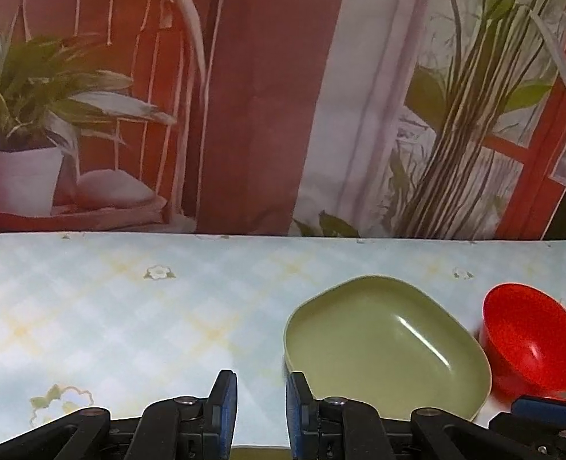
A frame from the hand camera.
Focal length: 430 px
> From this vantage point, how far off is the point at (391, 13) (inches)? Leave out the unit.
14.5
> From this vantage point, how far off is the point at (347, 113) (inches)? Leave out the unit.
17.1
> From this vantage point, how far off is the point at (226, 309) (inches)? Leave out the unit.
13.4
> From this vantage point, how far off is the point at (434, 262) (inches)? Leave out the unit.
17.4
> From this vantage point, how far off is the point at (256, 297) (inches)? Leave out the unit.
14.0
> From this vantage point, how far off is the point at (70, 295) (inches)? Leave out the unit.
12.6
